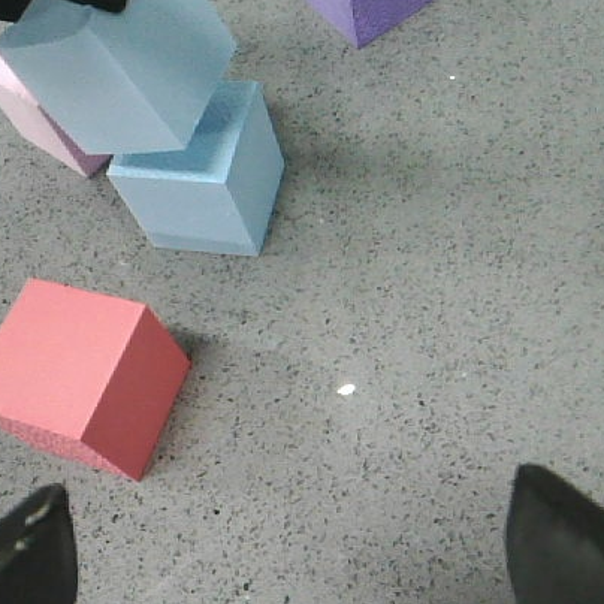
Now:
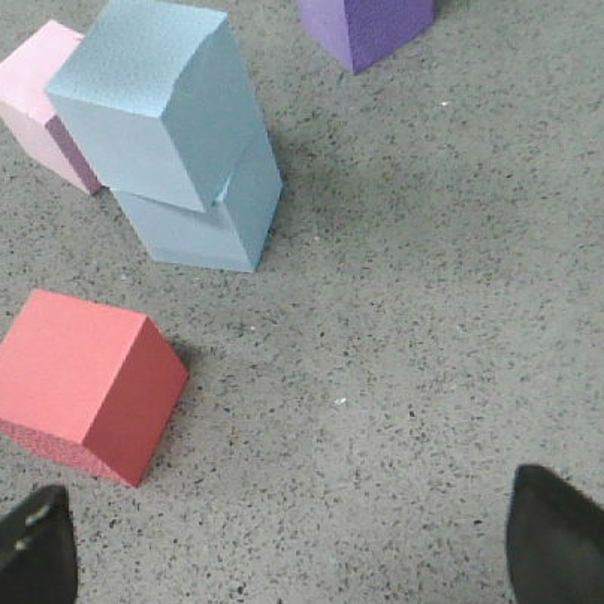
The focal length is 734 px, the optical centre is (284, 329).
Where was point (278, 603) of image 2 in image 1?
[286, 600]
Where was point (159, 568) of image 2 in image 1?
[163, 564]
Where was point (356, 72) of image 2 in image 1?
[360, 45]
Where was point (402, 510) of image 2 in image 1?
[413, 503]
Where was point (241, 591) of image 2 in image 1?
[247, 588]
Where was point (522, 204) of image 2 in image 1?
[535, 182]
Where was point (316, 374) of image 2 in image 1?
[322, 362]
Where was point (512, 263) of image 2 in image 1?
[524, 245]
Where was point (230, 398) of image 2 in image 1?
[234, 388]
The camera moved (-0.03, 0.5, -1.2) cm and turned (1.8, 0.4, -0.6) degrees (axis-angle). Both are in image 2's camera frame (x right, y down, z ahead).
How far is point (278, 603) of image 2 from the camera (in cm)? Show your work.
Match in image 1: (286, 600)
Lens distortion: small
Corrected for the turn = (286, 600) rotated by (-1.8, -0.4, 0.6) degrees = (278, 627)
Disparity in y = 627 − 603 = 24 px
Pixels from centre = 627 − 329 = 298 px
Depth = (focal length × move down − pixels from centre × move ahead) ÷ disparity = (734 × 0.5 − 298 × (-1.2)) ÷ 24 = (367 − (-357.6)) ÷ 24 = 724.6 ÷ 24 = 30.2 cm
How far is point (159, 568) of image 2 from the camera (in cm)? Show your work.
Match in image 1: (163, 564)
Lens distortion: small
Corrected for the turn = (163, 564) rotated by (-1.8, -0.4, 0.6) degrees = (154, 589)
Disparity in y = 589 − 568 = 21 px
Pixels from centre = 589 − 329 = 260 px
Depth = (focal length × move down − pixels from centre × move ahead) ÷ disparity = (734 × 0.5 − 260 × (-1.2)) ÷ 21 = (367 − (-312)) ÷ 21 = 679 ÷ 21 = 32.3 cm
